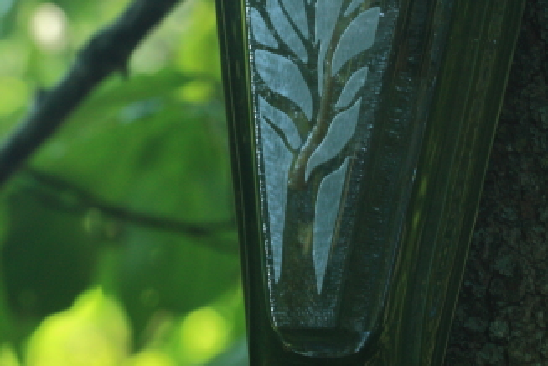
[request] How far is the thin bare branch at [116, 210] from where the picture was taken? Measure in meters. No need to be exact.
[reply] Roughly 0.58 m.
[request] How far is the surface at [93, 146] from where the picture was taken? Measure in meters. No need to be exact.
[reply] Roughly 0.61 m.
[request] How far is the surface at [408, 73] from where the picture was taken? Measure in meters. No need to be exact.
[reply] Roughly 0.33 m.
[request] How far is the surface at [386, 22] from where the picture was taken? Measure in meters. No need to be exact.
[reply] Roughly 0.33 m.
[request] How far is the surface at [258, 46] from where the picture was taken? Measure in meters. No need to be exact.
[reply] Roughly 0.35 m.
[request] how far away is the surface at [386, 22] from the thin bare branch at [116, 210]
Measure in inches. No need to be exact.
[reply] Roughly 11 in.
